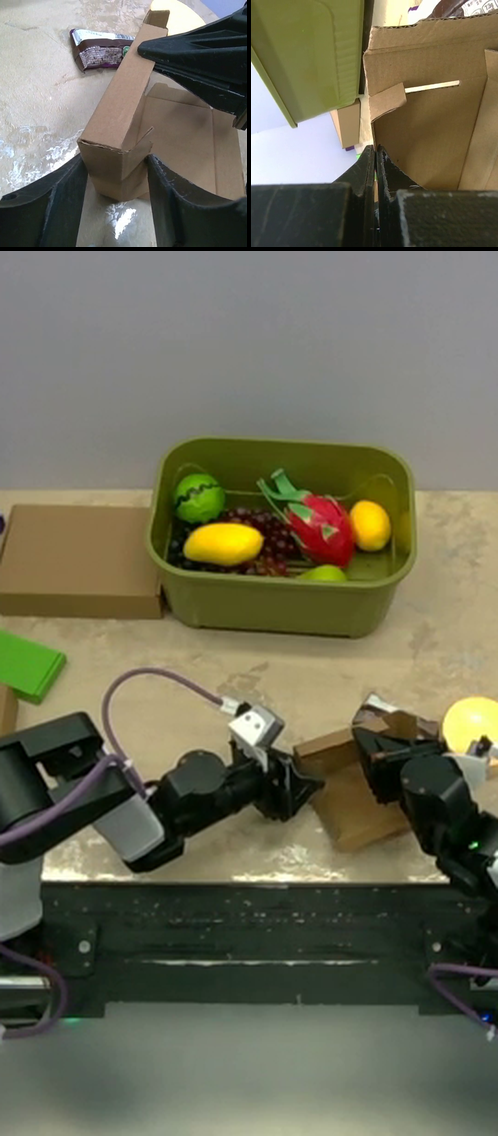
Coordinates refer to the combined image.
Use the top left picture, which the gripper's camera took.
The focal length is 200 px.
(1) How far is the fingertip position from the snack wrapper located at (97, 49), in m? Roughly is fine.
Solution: 0.13
